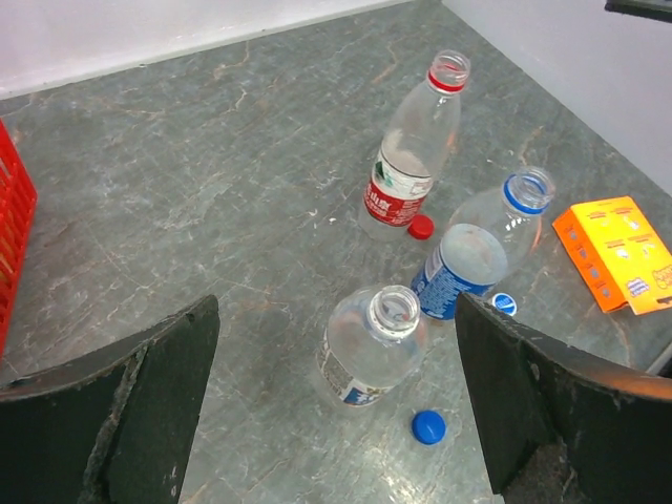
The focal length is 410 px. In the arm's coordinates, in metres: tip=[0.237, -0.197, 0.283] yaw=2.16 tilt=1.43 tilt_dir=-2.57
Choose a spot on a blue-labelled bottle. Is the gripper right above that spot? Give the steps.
Blue-labelled bottle: pixel (494, 231)
Where the gripper would land: (292, 431)
Gap right in the image ~ 0.121 m
Gap up in the image ~ 0.102 m
Image right, in the arm's axes = (cos(yaw), sin(yaw)) = (cos(2.16), sin(2.16)) = (-0.556, 0.831)
Image up, in the arm's axes = (-sin(yaw), cos(yaw)) = (-0.831, -0.556)
Move = gap right * image right + gap up * image up = 0.121 * (-0.556, 0.831) + 0.102 * (-0.831, -0.556) = (-0.152, 0.044) m
Target = tip + move = (0.237, -0.197) + (-0.152, 0.044) = (0.085, -0.153) m
Distance to move = sqrt((-0.152)**2 + 0.044**2) = 0.158 m
Lined up (within 0.02 m)? 0.158 >= 0.02, so no
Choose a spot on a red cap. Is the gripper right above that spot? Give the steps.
Red cap: pixel (421, 228)
Where the gripper would land: (292, 431)
Gap right in the image ~ 0.142 m
Gap up in the image ~ 0.234 m
Image right, in the arm's axes = (cos(yaw), sin(yaw)) = (cos(2.16), sin(2.16)) = (-0.556, 0.831)
Image up, in the arm's axes = (-sin(yaw), cos(yaw)) = (-0.831, -0.556)
Move = gap right * image right + gap up * image up = 0.142 * (-0.556, 0.831) + 0.234 * (-0.831, -0.556) = (-0.273, -0.012) m
Target = tip + move = (0.237, -0.197) + (-0.273, -0.012) = (-0.036, -0.209) m
Distance to move = sqrt((-0.273)**2 + (-0.012)**2) = 0.273 m
Lined up (within 0.02 m)? 0.273 >= 0.02, so no
